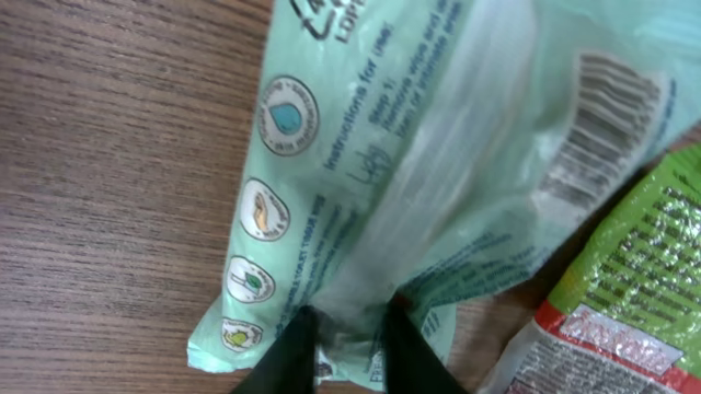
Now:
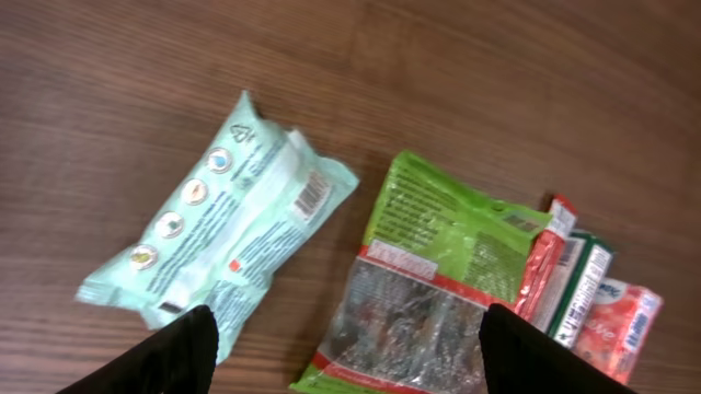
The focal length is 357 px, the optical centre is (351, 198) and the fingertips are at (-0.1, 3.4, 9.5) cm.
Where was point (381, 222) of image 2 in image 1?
[605, 277]
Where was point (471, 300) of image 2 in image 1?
out of view
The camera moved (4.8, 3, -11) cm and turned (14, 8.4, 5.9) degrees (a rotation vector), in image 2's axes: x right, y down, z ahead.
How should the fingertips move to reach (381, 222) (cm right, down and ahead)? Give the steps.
In image 1: (605, 277)
Lens distortion: small
With the camera's turn undone = (605, 277) rotated by (-14, -8.4, -5.9) degrees = (559, 339)
Shift in x = 559 − 381 = 178 px
Pixels from centre = 559 − 351 = 208 px
Depth = (focal length × move right − pixels from centre × move ahead) / shift = (357 × 4.8 − 208 × (-11)) / 178 = (1713.6 − (-2288)) / 178 = 4001.6 / 178 = 22.5 cm
Right of the camera = (x − centre x) × depth / focal length = (381 − 351) × 22.5 / 357 = 1.9 cm
Down from the camera = (y − centre y) × depth / focal length = (222 − 198) × 22.5 / 357 = 1.5 cm
From the fingertips = (right, down, depth) − fingertips = (1.9, 1.5, 22.5) − (-0.1, 3.4, 9.5) = (2.0, -1.9, 13.0) cm
Between the fingers? no
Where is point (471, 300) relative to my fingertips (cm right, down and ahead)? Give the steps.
In image 1: out of view, so can't triangulate
Estimated depth ≈ 24.1 cm
Right of the camera ≈ 8.2 cm
Down from the camera ≈ 7.0 cm
From the fingertips = (right, down, depth) − fingertips = (8.2, 7.0, 24.1) − (-0.1, 3.4, 9.5) = (8.3, 3.6, 14.6) cm
Between the fingers? no
